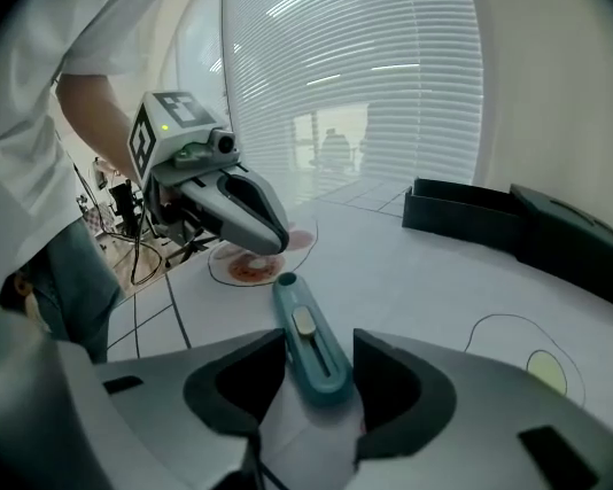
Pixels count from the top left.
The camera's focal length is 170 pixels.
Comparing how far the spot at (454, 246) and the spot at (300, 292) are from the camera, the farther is the spot at (454, 246).
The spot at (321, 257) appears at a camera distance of 18.8 cm.
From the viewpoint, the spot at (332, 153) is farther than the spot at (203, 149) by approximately 39.1 cm.
